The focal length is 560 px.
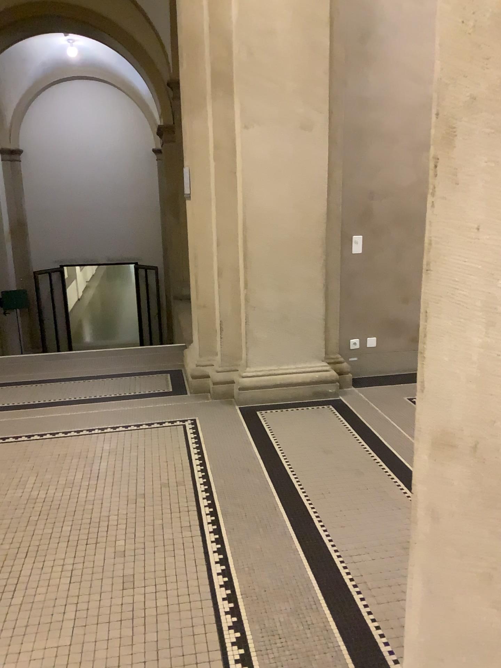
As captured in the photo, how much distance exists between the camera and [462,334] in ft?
3.08

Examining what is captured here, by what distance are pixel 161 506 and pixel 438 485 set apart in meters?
2.11

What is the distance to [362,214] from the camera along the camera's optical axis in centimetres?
455

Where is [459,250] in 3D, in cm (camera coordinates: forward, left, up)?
(93, -35, 13)

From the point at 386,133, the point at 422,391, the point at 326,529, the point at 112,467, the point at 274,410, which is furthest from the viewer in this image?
the point at 386,133

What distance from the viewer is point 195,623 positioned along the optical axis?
2.10 m

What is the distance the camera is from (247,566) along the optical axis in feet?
7.93

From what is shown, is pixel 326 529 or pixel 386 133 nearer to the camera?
pixel 326 529

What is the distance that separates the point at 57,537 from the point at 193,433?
4.30 ft

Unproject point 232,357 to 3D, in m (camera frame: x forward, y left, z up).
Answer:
(4.41, 0.14, -0.25)

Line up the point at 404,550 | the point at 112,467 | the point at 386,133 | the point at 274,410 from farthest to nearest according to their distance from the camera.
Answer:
the point at 386,133 → the point at 274,410 → the point at 112,467 → the point at 404,550

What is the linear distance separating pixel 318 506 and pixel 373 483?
1.36 ft

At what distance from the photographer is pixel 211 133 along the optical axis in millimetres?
4129

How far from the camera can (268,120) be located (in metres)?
3.93

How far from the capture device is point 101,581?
92.0 inches

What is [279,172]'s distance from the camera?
403cm

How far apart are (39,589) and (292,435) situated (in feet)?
6.15

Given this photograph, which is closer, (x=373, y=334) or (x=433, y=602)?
(x=433, y=602)

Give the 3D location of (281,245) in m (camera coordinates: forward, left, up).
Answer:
(4.16, -0.24, 0.61)

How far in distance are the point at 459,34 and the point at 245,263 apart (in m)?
3.27

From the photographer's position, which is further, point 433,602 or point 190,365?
point 190,365

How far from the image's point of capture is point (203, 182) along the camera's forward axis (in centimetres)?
433

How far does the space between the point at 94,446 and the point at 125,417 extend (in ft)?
1.61
